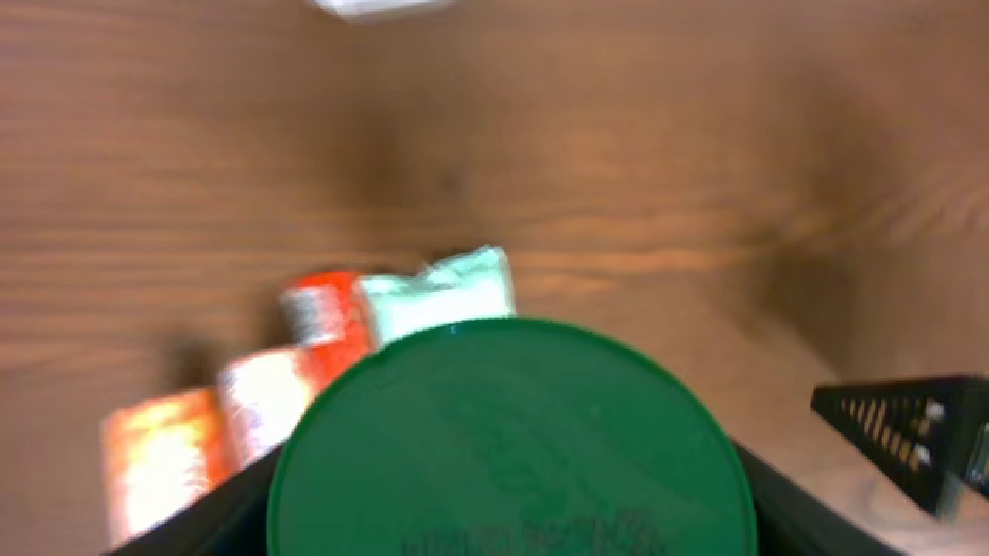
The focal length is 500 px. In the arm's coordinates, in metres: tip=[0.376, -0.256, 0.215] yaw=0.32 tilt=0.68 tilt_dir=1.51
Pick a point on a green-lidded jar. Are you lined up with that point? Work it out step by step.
Green-lidded jar: pixel (506, 440)
Going straight down, the gripper lands at: (493, 456)
Gap right in the picture ≈ -0.006 m, after correcting for the viewing angle (in raw pixels, the point is right of the landing spot)
Gap up in the picture ≈ 0.007 m
Picture right, in the arm's axes = (cos(yaw), sin(yaw)) = (cos(0.32), sin(0.32)) = (0.949, 0.315)
Picture up, in the arm's axes = (-sin(yaw), cos(yaw)) = (-0.315, 0.949)
Move = gap right * picture right + gap up * picture up = -0.006 * (0.949, 0.315) + 0.007 * (-0.315, 0.949) = (-0.008, 0.005) m
New position = tip + move = (0.376, -0.256) + (-0.008, 0.005) = (0.368, -0.251) m
Distance to move = sqrt((-0.008)^2 + 0.005^2) = 0.009 m
Lined up (within 0.02 m)? 0.009 < 0.02, so yes
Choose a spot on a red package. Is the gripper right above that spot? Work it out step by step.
Red package: pixel (320, 298)
Going straight down, the gripper lands at: (493, 456)
Gap right in the picture ≈ -0.043 m
Gap up in the picture ≈ 0.053 m
Picture right, in the arm's axes = (cos(yaw), sin(yaw)) = (cos(0.32), sin(0.32)) = (0.949, 0.315)
Picture up, in the arm's axes = (-sin(yaw), cos(yaw)) = (-0.315, 0.949)
Move = gap right * picture right + gap up * picture up = -0.043 * (0.949, 0.315) + 0.053 * (-0.315, 0.949) = (-0.058, 0.037) m
New position = tip + move = (0.376, -0.256) + (-0.058, 0.037) = (0.318, -0.219) m
Distance to move = sqrt((-0.058)^2 + 0.037^2) = 0.069 m
Lined up (within 0.02 m)? 0.069 >= 0.02, so no
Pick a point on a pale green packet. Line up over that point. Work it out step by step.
Pale green packet: pixel (458, 292)
Going straight down, the gripper lands at: (493, 456)
Gap right in the picture ≈ 0.034 m, after correcting for the viewing angle (in raw pixels, the point is left of the landing spot)
Gap up in the picture ≈ 0.058 m
Picture right, in the arm's axes = (cos(yaw), sin(yaw)) = (cos(0.32), sin(0.32)) = (0.949, 0.315)
Picture up, in the arm's axes = (-sin(yaw), cos(yaw)) = (-0.315, 0.949)
Move = gap right * picture right + gap up * picture up = 0.034 * (0.949, 0.315) + 0.058 * (-0.315, 0.949) = (0.014, 0.066) m
New position = tip + move = (0.376, -0.256) + (0.014, 0.066) = (0.390, -0.190) m
Distance to move = sqrt(0.014^2 + 0.066^2) = 0.067 m
Lined up already (within 0.02 m)? 0.067 >= 0.02, so no
